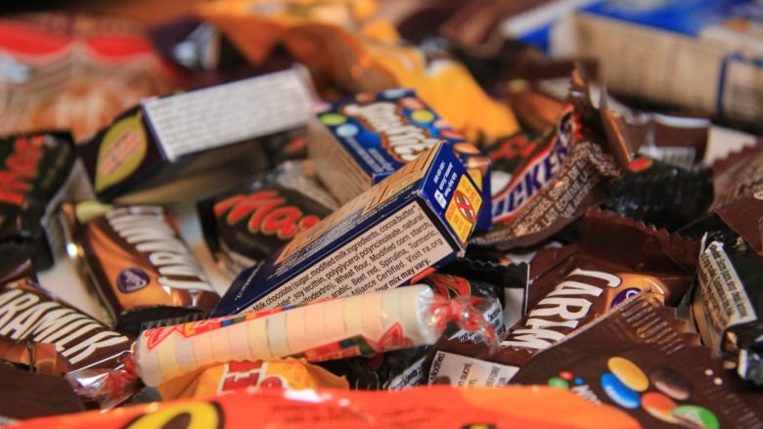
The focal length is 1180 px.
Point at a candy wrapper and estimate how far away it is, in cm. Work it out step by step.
Position in the image: (290, 335)
Endpoints: (69, 376), (471, 306)
Size in the image = √((471 − 69)² + (376 − 306)²) = 408 px
Real size ≈ 6.9 cm
Distance = focal length × real size / size in the image = 1180 × 6.9 / 408 = 20.0 cm
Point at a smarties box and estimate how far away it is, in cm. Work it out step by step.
Position in the image: (370, 238)
Endpoints: (211, 315), (475, 186)
Size in the image = √((475 − 211)² + (315 − 186)²) = 294 px
Real size ≈ 5.2 cm
Distance = focal length × real size / size in the image = 1180 × 5.2 / 294 = 20.9 cm
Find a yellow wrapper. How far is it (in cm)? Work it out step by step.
Position in the image: (252, 378)
Endpoints: (157, 388), (344, 378)
Size in the image = √((344 − 157)² + (388 − 378)²) = 187 px
Real size ≈ 3.2 cm
Distance = focal length × real size / size in the image = 1180 × 3.2 / 187 = 20.2 cm
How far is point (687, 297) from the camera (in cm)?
22.9
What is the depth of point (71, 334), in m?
0.221
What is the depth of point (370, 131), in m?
0.258
